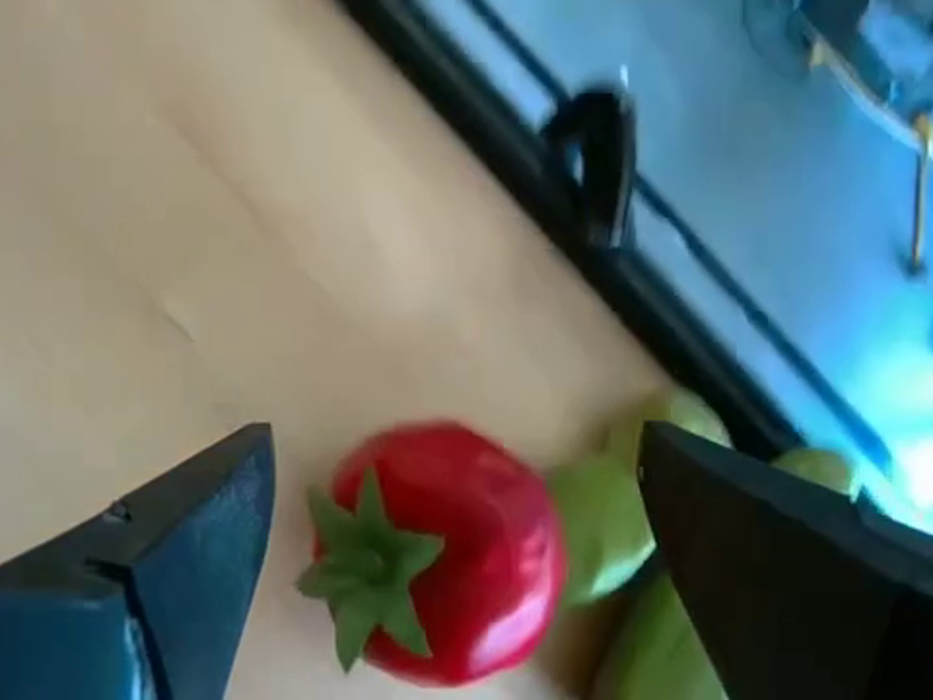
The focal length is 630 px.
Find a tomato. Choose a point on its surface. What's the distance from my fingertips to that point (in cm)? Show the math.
Where the fingertips would meet: at (452, 456), depth: about 10.9 cm
Tomato: at (434, 555), depth: about 15.0 cm
Forward = object depth - fingertip depth = 15.0 - 10.9 = 4.1 cm
Right of the fingertips: about 0.0 cm
Down from the fingertips: about 3.0 cm
Total distance = sqrt(forward^2 + right^2 + down^2) = sqrt(4.1^2 + 0.0^2 + 3.0^2) = 5.1 cm
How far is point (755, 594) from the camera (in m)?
0.077
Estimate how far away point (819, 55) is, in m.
2.382
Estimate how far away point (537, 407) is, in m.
0.252
